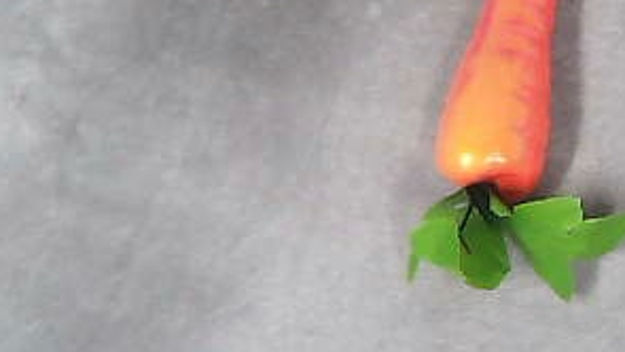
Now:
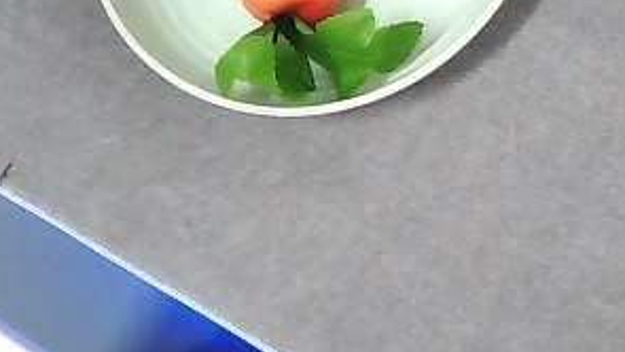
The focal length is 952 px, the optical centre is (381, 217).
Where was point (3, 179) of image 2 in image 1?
out of view
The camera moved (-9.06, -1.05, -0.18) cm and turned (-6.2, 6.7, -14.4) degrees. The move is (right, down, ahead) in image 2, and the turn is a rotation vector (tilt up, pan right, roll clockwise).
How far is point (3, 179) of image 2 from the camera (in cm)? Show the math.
Match in image 1: out of view, so can't triangulate
Depth ≈ 42.0 cm
